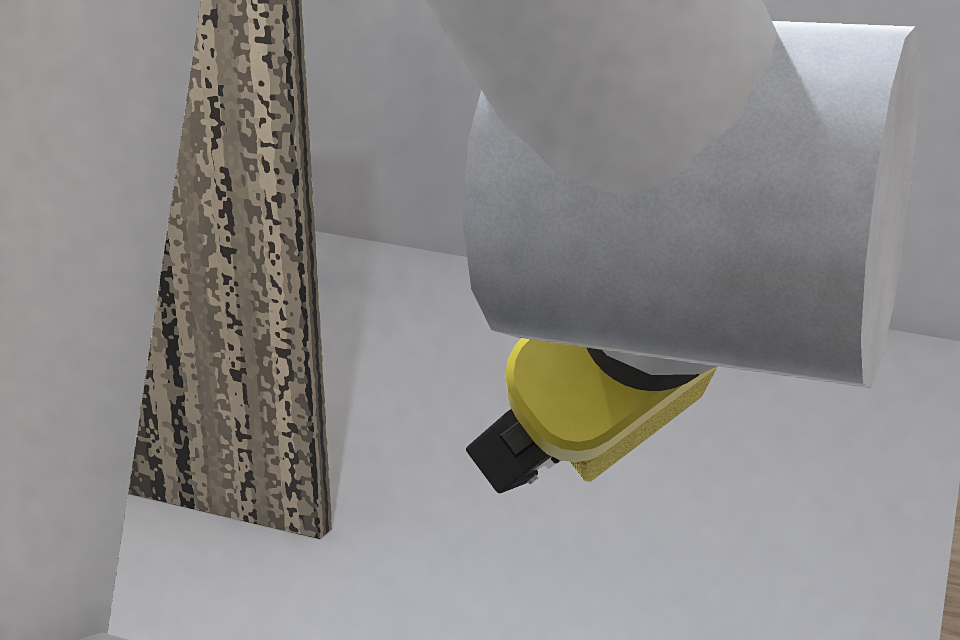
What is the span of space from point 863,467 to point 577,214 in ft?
8.438

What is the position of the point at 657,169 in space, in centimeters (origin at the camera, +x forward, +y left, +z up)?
(27.4, -3.8, 3.2)

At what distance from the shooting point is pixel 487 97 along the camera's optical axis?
0.940 ft

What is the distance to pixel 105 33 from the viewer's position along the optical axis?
0.179 m

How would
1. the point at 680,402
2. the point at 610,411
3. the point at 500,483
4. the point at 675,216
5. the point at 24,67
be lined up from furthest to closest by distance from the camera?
the point at 680,402 → the point at 500,483 → the point at 610,411 → the point at 675,216 → the point at 24,67

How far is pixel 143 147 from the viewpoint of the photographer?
0.188m

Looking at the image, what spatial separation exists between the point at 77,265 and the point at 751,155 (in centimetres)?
14.6

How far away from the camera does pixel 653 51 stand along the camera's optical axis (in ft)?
0.852

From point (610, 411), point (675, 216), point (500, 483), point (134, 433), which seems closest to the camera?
point (134, 433)

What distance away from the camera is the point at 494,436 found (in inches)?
19.14

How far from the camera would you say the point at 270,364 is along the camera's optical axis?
2365 mm

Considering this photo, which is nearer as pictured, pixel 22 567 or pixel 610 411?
pixel 22 567

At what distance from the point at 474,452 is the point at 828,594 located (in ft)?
6.278

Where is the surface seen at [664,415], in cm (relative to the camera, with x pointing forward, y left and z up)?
(57.7, -8.3, -4.3)

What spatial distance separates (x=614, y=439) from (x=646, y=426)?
0.376ft

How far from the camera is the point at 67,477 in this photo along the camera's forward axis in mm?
182

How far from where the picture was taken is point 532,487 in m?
2.644

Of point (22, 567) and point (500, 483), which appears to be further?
point (500, 483)

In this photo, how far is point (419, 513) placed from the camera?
254.6cm

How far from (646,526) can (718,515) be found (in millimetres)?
151

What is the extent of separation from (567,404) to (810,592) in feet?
6.402

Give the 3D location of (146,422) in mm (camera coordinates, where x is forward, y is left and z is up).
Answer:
(2546, 659, -202)

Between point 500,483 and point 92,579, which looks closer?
point 92,579
